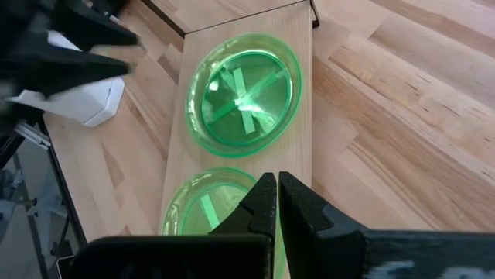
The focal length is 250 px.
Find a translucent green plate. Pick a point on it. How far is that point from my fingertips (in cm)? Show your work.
Where the fingertips would meet: pixel (277, 183), depth ≈ 10.9 cm
Translucent green plate: pixel (243, 100), depth ≈ 31.5 cm
Forward = object depth - fingertip depth = 31.5 - 10.9 = 20.6 cm
Right of the fingertips ≈ -2.2 cm
Down from the fingertips ≈ -6.9 cm
Distance = √(forward² + right² + down²) = √(20.6² + (-2.2)² + (-6.9)²) = 21.8 cm
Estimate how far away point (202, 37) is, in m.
0.373
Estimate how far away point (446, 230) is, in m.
0.234
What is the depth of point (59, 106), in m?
0.427
